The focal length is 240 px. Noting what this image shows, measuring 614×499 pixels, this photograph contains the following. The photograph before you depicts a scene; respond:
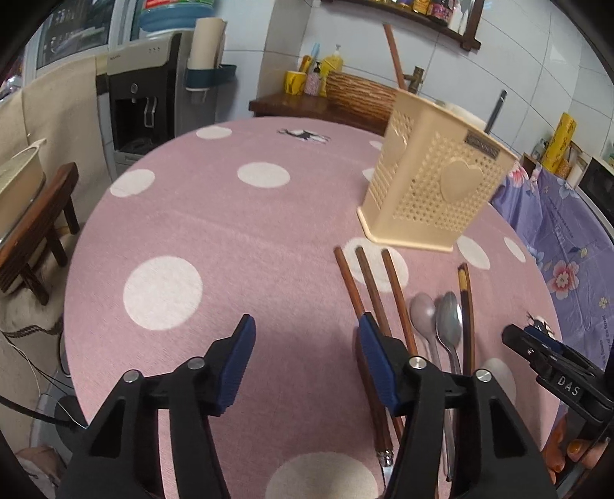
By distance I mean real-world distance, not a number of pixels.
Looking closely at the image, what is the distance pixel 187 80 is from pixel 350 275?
704 mm

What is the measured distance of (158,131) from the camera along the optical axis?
543 millimetres

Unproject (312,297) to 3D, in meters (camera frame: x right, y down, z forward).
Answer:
(0.004, 0.032, 0.185)

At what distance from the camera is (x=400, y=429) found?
12.1cm

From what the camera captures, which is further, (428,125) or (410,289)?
(410,289)

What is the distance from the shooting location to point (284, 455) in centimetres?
10.2

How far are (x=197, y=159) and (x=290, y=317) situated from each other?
10.83 inches

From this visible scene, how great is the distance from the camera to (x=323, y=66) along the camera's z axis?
30.73 inches

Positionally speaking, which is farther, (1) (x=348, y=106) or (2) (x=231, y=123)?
(1) (x=348, y=106)

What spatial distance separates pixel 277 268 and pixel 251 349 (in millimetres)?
98

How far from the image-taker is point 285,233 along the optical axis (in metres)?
0.228

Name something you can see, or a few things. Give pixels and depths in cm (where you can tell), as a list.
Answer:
- pink dotted tablecloth (215, 230): 21.2 cm
- dark wooden stool (38, 230)

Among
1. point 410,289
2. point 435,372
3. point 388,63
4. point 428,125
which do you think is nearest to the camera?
point 435,372

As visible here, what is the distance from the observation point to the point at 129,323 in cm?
13.3

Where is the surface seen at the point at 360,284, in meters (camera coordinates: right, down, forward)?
(0.046, 0.024, 0.204)

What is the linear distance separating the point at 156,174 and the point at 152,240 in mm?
136

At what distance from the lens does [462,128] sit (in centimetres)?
14.3

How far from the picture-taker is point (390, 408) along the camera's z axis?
64 millimetres
